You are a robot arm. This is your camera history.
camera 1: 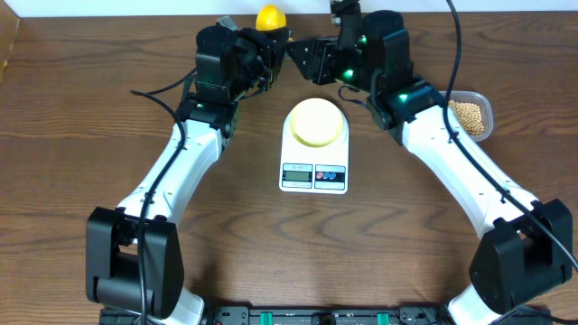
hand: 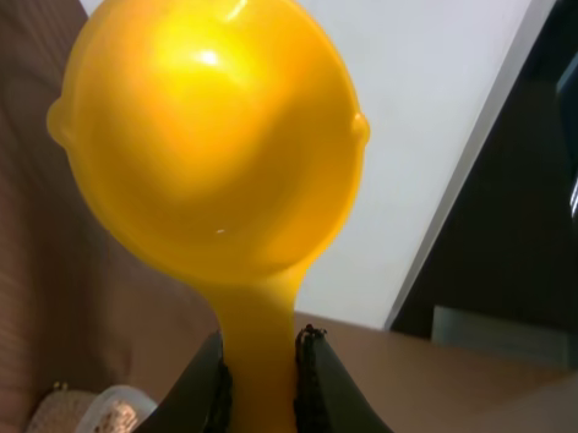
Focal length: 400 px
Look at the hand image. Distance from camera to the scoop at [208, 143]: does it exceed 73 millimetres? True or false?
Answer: True
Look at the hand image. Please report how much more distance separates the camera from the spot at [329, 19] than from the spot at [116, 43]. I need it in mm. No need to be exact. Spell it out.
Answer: Two hundred twenty-five millimetres
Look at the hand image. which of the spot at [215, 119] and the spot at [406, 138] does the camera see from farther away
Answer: The spot at [406, 138]
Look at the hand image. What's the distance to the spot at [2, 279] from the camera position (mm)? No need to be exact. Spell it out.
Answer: Three hundred thirteen millimetres
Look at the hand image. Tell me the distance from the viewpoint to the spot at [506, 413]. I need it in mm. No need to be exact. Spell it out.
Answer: Eight hundred thirty-nine millimetres
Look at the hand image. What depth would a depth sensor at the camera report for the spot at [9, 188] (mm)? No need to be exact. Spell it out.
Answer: Three hundred five millimetres
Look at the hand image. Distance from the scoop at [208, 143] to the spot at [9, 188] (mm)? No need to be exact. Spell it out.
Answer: Two hundred eighty-nine millimetres
